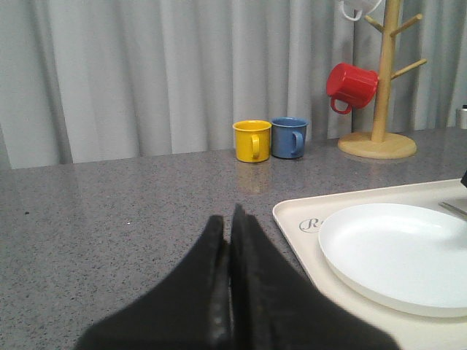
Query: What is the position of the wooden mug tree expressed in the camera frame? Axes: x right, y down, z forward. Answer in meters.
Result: 0.293, -0.030, 0.732
